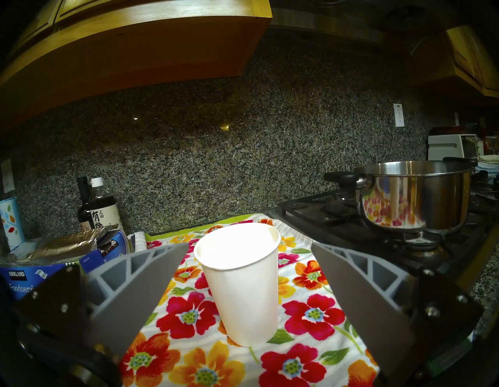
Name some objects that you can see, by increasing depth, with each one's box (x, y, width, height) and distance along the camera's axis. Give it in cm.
floral cloth: [119, 214, 260, 173]; 18.7 cm
white paper cup: [194, 223, 87, 124]; 20.9 cm
soy sauce bottle: [89, 177, 34, 53]; 43.1 cm
dark glass bottle: [76, 176, 18, 55]; 44.4 cm
white wall outlet: [393, 103, 11, 24]; 79.6 cm

